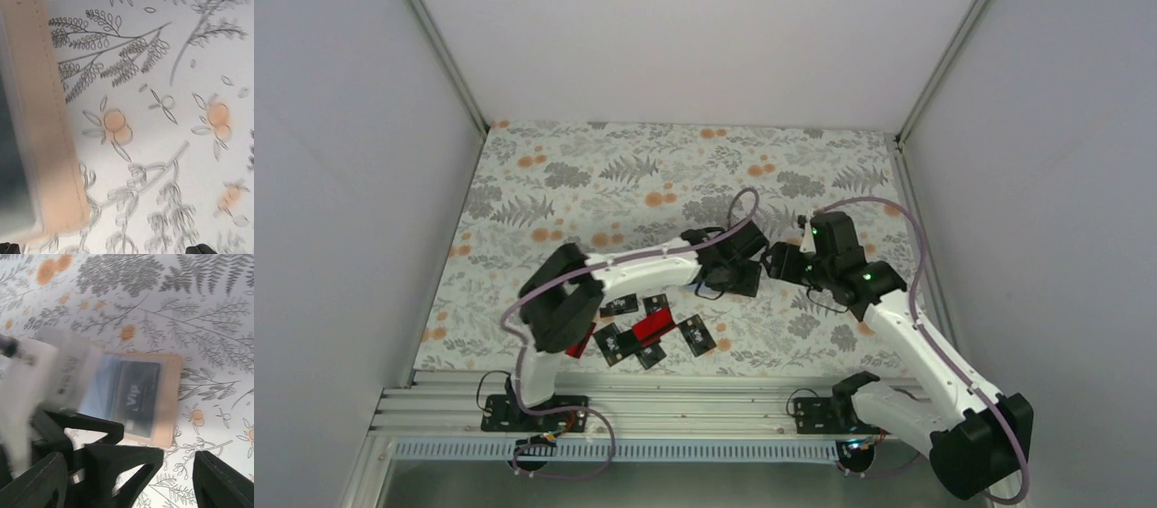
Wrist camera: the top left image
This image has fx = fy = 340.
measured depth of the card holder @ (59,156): 14.6 cm
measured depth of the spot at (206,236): 18.2 cm
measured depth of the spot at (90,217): 15.6 cm
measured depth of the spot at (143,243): 16.8 cm
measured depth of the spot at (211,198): 18.2 cm
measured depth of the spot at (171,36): 16.8 cm
